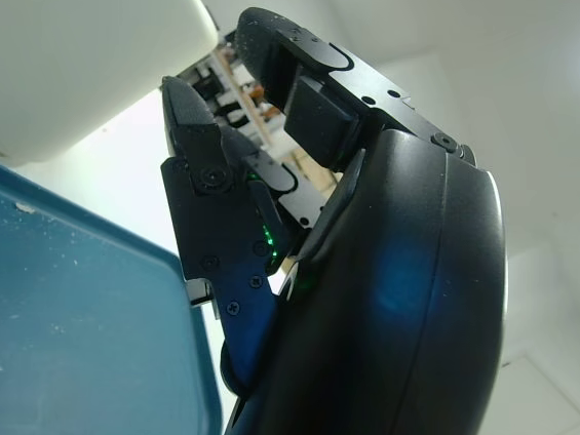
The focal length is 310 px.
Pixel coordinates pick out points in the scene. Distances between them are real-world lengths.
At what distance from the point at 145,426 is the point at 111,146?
27.5 centimetres

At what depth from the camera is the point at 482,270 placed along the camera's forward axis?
6.3cm

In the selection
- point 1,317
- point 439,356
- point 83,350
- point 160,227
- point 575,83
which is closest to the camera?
point 439,356

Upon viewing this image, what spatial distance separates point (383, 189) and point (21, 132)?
0.236 metres

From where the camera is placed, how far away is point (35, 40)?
0.159 meters

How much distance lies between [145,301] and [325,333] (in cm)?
24.0

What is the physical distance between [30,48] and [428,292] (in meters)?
0.226

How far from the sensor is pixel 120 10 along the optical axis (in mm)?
163

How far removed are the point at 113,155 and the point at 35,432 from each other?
0.872 feet

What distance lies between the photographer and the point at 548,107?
2386mm

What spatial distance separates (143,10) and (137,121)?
29.8 centimetres

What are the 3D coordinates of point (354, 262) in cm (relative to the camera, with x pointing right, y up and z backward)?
(1.2, -0.9, -6.0)

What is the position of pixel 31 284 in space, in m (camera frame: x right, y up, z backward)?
(-0.149, -0.039, -0.176)

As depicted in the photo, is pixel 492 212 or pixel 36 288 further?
pixel 36 288

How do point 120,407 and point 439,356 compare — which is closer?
point 439,356

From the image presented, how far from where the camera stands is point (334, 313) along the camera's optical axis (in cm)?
5.8

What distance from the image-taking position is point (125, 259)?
0.850 ft

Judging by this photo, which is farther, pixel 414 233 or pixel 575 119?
pixel 575 119

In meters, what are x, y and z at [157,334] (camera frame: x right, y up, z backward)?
(-0.106, -0.094, -0.249)

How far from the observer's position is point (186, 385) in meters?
0.250

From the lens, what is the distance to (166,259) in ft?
1.015

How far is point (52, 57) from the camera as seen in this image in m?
0.168

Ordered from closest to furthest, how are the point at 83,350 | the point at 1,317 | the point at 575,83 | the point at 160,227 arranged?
the point at 1,317 < the point at 83,350 < the point at 160,227 < the point at 575,83
